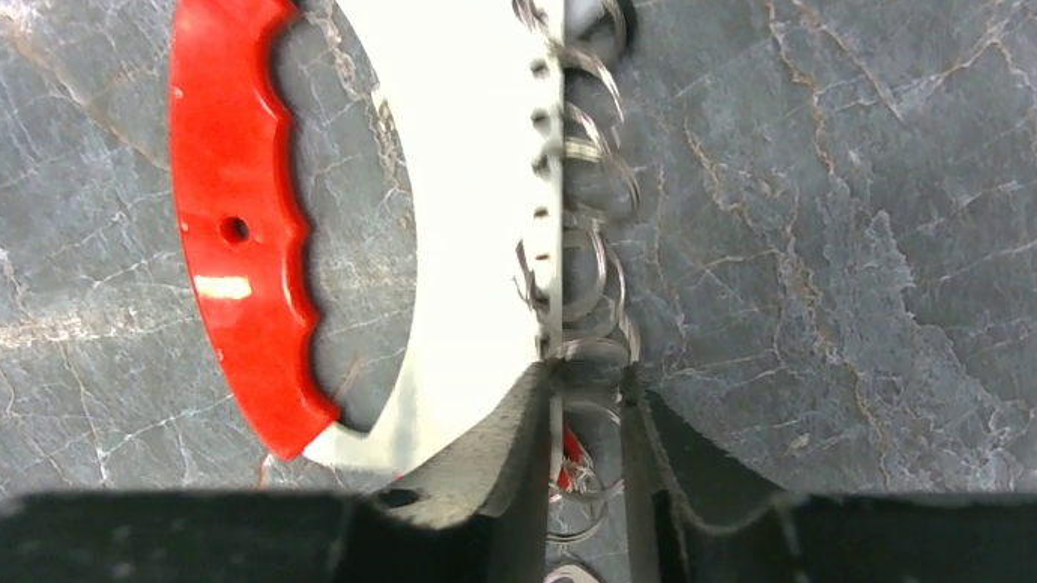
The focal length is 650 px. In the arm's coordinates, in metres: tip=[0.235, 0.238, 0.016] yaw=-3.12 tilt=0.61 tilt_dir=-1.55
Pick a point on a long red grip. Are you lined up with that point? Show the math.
Long red grip: at (244, 230)
Where the gripper would land, going straight down: (587, 359)
Offset right in the image ~ -0.080 m
Offset up in the image ~ 0.032 m
Image right, in the arm's axes = (cos(yaw), sin(yaw)) = (cos(-3.12), sin(-3.12)) = (-1.000, -0.022)
Image up, in the arm's axes = (-sin(yaw), cos(yaw)) = (0.022, -1.000)
Move = offset right * image right + offset up * image up = -0.080 * (-1.000, -0.022) + 0.032 * (0.022, -1.000) = (0.081, -0.030) m
New position = tip + move = (0.235, 0.238) + (0.081, -0.030) = (0.316, 0.208) m
Length of the move = sqrt(0.081**2 + (-0.030)**2) = 0.086 m
Lined up (within 0.02 m)? 0.086 >= 0.02, so no
